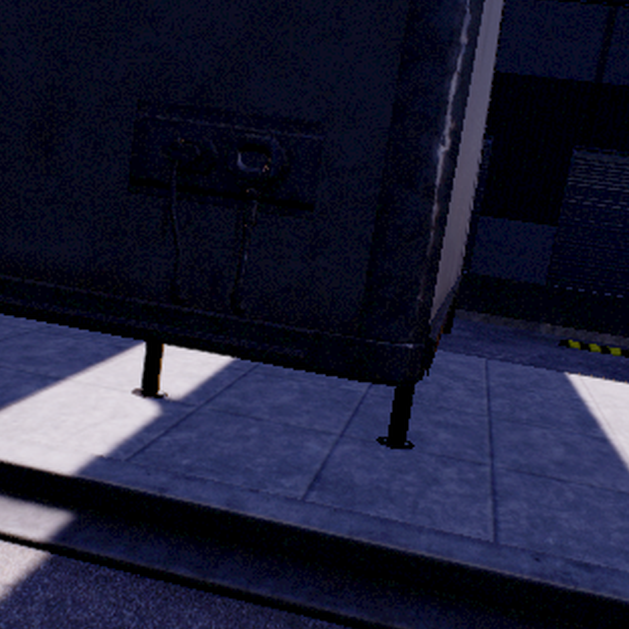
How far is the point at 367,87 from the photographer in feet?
5.57

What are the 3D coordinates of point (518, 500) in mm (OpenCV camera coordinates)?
(1484, 1346, 4538)

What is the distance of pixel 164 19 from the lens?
181cm

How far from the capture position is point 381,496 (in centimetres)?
437

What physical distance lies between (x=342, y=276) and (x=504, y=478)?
370cm

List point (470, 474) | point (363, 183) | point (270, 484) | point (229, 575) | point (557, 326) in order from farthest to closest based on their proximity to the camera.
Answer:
point (557, 326)
point (470, 474)
point (270, 484)
point (229, 575)
point (363, 183)

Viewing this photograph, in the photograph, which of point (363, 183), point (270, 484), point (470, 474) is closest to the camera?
point (363, 183)

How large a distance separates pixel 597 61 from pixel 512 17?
2308 millimetres

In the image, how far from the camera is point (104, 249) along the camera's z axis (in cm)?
191

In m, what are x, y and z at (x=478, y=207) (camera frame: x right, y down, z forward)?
(4.33, -2.77, 16.75)

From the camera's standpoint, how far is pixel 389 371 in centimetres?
175

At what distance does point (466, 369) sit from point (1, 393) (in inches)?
203

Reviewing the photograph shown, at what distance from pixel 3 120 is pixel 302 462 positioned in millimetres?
3373

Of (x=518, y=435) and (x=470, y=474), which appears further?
(x=518, y=435)

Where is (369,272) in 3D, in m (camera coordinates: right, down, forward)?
(0.15, -0.11, 1.73)

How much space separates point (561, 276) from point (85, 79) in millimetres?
16257

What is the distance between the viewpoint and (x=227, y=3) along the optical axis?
177 centimetres

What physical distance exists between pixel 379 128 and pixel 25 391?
15.6ft

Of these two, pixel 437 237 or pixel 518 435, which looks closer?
pixel 437 237

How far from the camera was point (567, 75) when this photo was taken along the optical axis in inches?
612

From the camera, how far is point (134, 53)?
6.04 ft

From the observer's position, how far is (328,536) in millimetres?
3799

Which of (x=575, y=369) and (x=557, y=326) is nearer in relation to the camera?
(x=575, y=369)
